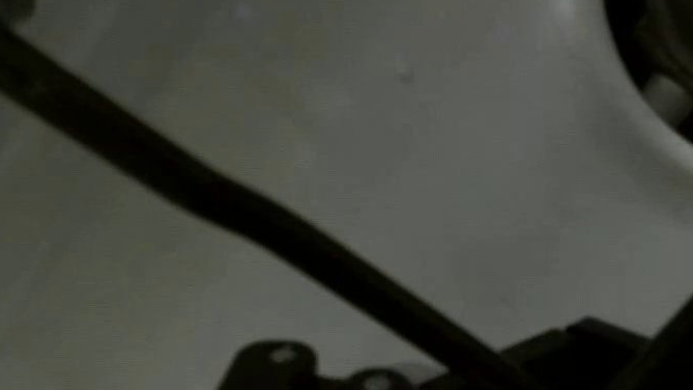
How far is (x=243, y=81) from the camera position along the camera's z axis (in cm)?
16.0

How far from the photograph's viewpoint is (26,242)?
162 millimetres

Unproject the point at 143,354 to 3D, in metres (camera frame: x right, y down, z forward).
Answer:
(-0.045, 0.036, 0.173)

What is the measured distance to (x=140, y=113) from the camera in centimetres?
15.9

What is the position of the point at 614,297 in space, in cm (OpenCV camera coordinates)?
(6.4, 2.4, 17.5)

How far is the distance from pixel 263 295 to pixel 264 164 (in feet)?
0.097

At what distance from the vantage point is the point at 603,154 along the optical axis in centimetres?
16.7

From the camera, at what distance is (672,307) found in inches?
6.94

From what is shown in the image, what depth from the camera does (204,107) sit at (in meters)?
0.161

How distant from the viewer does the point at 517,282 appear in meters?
0.174

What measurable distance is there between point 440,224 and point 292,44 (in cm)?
5.0

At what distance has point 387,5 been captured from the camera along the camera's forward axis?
6.23 inches

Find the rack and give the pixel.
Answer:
(233, 205)

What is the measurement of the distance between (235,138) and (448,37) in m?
0.049

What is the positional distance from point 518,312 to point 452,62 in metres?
0.060
